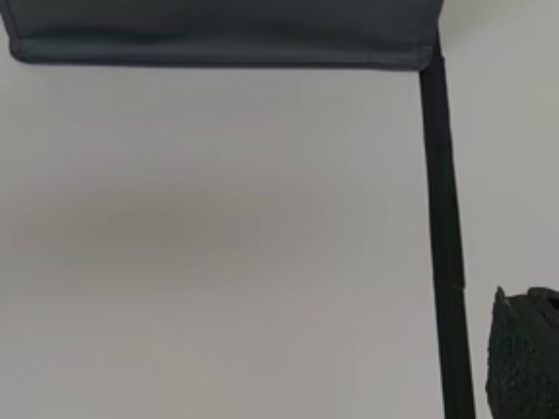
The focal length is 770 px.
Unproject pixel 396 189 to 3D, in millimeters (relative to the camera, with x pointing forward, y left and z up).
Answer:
(500, -77, 13)

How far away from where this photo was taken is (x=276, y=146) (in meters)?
0.516

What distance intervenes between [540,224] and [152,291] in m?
0.250

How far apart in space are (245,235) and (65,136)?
0.144 meters

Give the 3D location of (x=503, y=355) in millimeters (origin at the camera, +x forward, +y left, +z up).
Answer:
(109, -32, -21)

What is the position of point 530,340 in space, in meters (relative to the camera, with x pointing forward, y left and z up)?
(0.099, -0.033, -0.017)

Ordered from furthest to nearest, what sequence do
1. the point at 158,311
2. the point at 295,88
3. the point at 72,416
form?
1. the point at 295,88
2. the point at 158,311
3. the point at 72,416

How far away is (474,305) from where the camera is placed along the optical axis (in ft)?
1.515

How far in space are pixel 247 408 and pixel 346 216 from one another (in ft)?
0.455

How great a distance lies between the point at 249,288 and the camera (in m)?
0.466

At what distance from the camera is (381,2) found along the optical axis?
19.83 inches

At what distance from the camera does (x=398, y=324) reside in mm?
456

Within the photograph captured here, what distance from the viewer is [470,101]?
53.4 centimetres

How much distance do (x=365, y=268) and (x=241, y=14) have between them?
0.617 ft

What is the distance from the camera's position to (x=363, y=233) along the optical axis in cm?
48.5

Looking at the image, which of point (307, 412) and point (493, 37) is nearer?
point (307, 412)

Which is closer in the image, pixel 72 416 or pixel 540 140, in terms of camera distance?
pixel 72 416

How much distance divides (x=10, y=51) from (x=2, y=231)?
0.143 m

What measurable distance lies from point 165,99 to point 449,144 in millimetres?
196

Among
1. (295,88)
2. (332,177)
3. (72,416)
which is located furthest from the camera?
(295,88)

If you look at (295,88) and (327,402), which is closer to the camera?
(327,402)

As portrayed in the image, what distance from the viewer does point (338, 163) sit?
0.509m

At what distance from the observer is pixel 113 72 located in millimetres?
544
